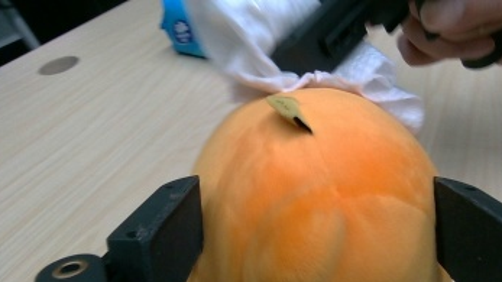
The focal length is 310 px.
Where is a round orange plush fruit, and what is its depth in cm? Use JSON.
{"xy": [318, 274], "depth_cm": 7.4}
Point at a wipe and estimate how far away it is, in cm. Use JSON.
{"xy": [240, 26], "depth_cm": 11.0}
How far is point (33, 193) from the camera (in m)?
0.249
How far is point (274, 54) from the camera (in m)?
0.118
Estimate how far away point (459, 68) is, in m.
0.316
